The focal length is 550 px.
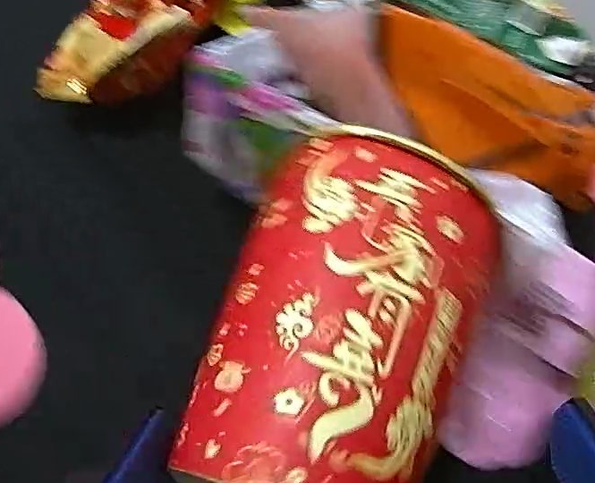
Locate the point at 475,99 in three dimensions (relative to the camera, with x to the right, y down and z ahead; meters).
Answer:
(0.055, -0.045, 0.161)

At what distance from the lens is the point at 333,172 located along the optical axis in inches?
4.54

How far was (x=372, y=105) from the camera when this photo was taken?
0.505ft

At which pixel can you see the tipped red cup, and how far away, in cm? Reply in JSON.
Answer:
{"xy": [344, 339], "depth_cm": 9.9}

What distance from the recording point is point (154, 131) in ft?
0.66

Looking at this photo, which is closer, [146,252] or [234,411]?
[234,411]

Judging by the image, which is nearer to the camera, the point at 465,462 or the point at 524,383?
the point at 465,462

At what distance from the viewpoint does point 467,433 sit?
0.503 ft

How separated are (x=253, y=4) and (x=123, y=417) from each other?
177 millimetres

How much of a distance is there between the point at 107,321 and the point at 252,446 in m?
0.07

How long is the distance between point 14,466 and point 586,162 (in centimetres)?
20.4

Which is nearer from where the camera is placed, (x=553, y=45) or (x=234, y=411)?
(x=234, y=411)

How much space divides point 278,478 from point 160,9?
6.85 inches

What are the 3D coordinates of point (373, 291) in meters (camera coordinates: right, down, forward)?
(0.014, 0.009, 0.103)

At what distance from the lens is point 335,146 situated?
0.391ft

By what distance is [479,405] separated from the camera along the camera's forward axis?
0.16m

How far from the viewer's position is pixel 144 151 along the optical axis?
0.20 m

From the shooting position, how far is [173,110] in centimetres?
21.1
